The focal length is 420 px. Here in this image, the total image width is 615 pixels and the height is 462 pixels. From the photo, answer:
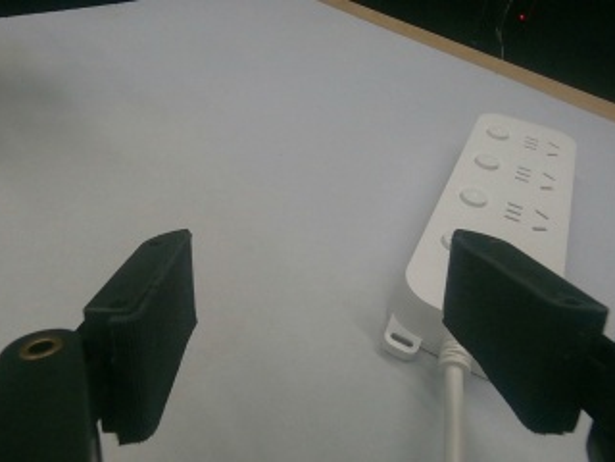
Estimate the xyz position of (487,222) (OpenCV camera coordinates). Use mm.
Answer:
(94, -5, 228)

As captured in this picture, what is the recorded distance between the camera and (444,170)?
0.32 metres

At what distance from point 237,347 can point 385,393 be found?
69 millimetres

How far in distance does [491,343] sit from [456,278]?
0.052 ft

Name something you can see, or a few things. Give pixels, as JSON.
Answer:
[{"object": "cord", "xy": [454, 405]}]

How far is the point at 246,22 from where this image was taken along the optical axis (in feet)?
1.67

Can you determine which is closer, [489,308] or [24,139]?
[489,308]

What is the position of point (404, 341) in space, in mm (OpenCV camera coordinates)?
(45, 51, 198)

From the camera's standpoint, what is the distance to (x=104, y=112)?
1.066 ft

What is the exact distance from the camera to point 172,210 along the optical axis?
25.2 cm

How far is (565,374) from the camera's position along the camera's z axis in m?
0.07

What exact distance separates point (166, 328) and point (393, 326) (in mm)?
142

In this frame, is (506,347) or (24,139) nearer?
(506,347)

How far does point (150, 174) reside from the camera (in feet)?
0.90

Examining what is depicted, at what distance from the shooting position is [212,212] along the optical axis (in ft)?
0.84

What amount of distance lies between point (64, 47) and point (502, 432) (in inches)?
19.09

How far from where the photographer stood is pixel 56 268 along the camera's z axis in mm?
210

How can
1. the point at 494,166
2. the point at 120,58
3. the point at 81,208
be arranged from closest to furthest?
1. the point at 81,208
2. the point at 494,166
3. the point at 120,58
